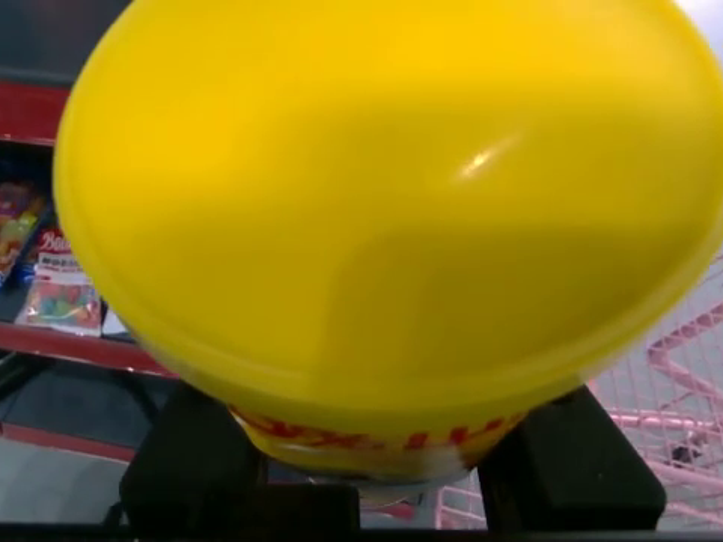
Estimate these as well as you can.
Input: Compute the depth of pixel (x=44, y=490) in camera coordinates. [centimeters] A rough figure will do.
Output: 99 cm
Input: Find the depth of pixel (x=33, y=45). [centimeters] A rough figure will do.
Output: 35 cm
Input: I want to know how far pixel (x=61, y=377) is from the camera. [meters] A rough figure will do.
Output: 1.04 m
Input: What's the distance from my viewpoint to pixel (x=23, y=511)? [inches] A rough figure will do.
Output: 38 in
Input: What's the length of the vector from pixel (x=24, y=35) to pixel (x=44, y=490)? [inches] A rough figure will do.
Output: 39 in
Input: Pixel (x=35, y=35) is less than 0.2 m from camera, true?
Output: No
